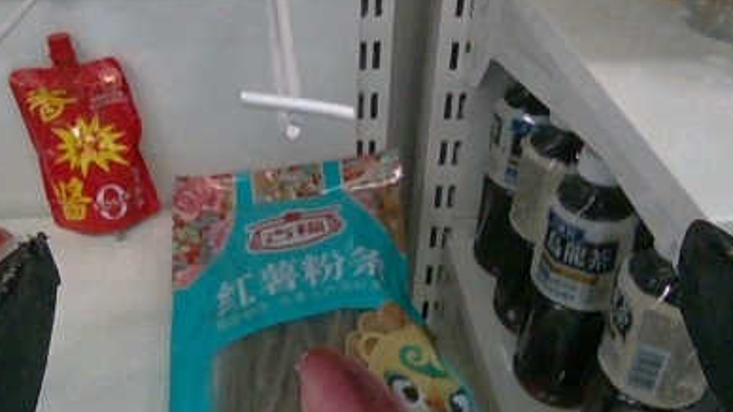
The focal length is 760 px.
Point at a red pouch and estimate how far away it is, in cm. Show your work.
Pixel: (84, 138)
Endpoints: (52, 34), (118, 231)
Size in pixels = √((118 − 52)² + (231 − 34)²) = 208 px
Physical size ≈ 17.7 cm
Distance = focal length × physical size / size in pixels = 760 × 17.7 / 208 = 64.7 cm
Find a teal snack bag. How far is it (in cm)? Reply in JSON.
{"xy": [316, 367], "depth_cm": 46.4}
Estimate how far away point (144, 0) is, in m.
0.580
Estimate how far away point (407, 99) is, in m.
0.684
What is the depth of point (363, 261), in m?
0.544
